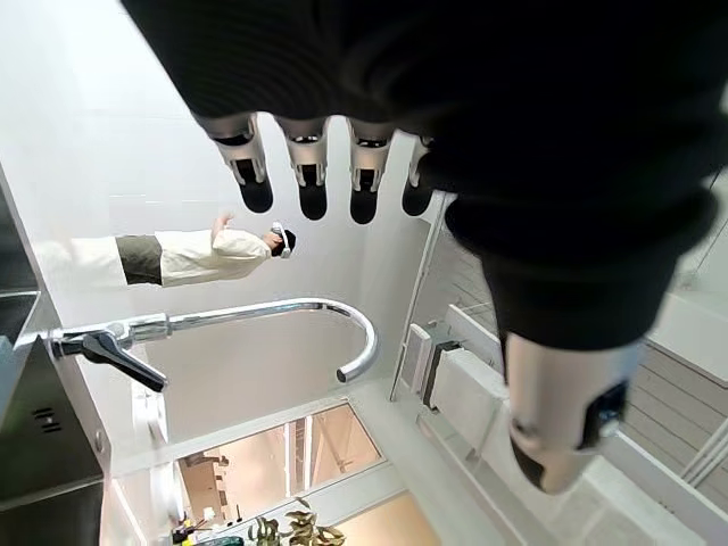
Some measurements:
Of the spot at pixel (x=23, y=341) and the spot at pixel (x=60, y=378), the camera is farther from the spot at pixel (x=60, y=378).
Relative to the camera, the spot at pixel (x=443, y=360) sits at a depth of 205.1 centimetres.
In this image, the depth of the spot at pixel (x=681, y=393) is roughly 169.9 centimetres.
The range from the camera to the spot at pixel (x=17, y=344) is 32.2 centimetres.
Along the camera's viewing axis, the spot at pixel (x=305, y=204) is 18.6 centimetres out.
